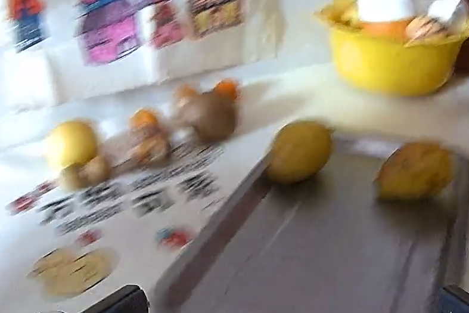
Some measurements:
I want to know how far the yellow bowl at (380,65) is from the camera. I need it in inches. The camera is 21.3 in from the yellow bowl at (380,65).
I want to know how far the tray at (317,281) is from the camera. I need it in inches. The camera is 13.1 in from the tray at (317,281).
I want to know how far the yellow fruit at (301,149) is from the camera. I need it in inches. The camera is 16.2 in from the yellow fruit at (301,149).
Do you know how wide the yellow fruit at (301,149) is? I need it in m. It measures about 0.058 m.
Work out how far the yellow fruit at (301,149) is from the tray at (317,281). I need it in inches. approx 5.2 in
